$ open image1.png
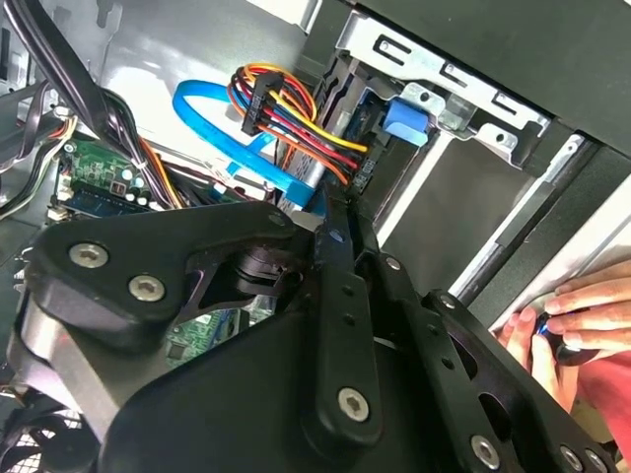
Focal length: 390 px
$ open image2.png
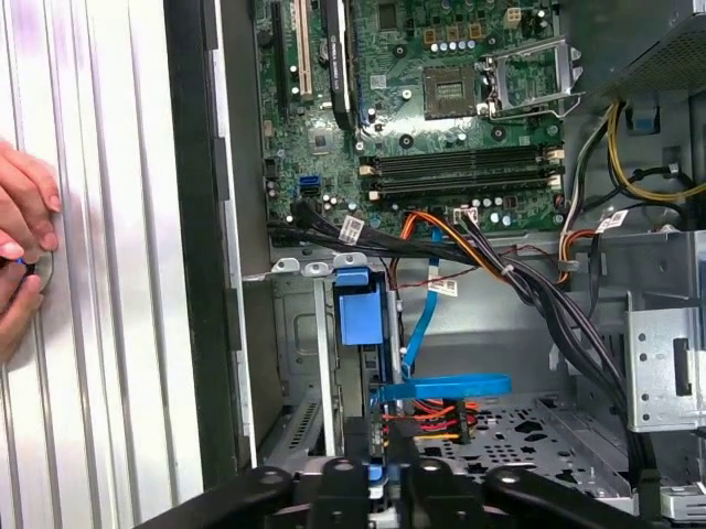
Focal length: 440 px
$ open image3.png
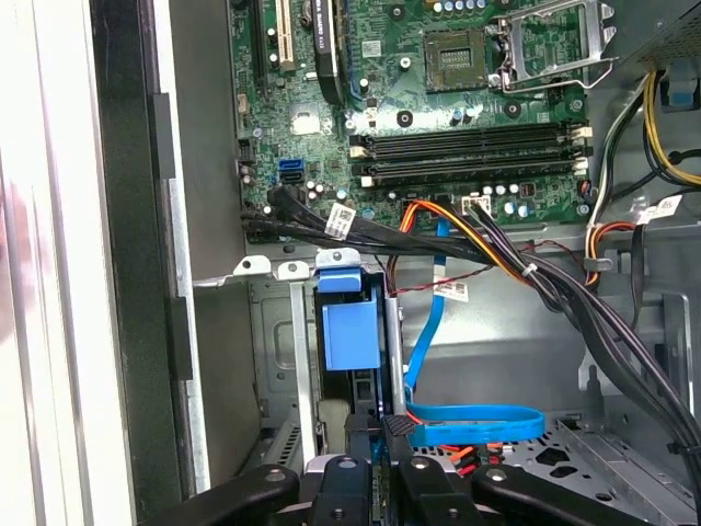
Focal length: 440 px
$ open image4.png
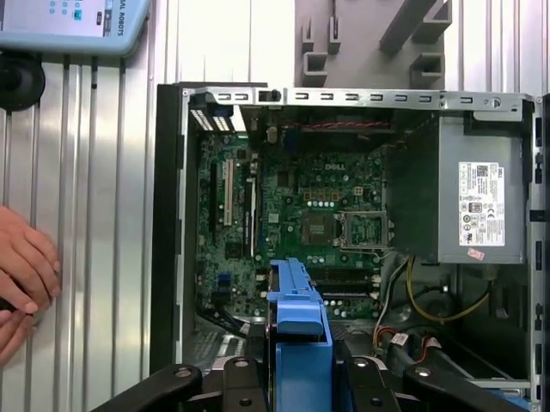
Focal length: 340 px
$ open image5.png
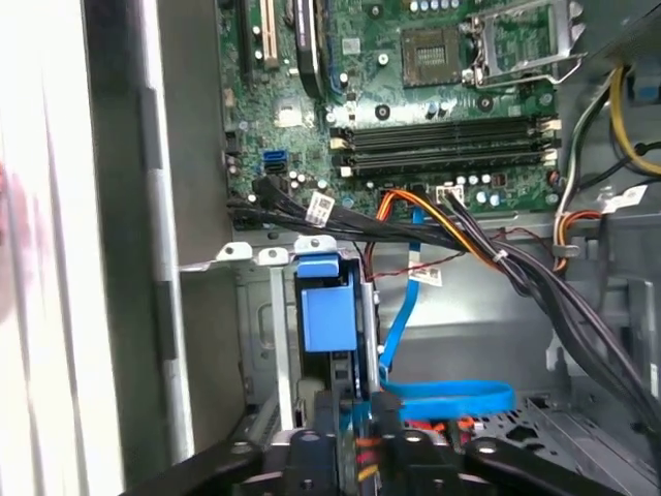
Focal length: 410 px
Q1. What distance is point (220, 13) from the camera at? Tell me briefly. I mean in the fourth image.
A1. The depth is 48.2 centimetres.

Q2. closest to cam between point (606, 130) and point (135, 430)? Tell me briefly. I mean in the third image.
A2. point (135, 430)

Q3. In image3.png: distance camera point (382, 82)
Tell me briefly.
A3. Around 30.6 centimetres.

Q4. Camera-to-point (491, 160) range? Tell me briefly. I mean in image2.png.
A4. The depth is 35.1 centimetres.

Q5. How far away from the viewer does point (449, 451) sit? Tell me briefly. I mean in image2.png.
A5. Estimated at 29.9 centimetres.

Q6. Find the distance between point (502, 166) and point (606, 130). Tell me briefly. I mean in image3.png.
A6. I'd say 8.7 centimetres.

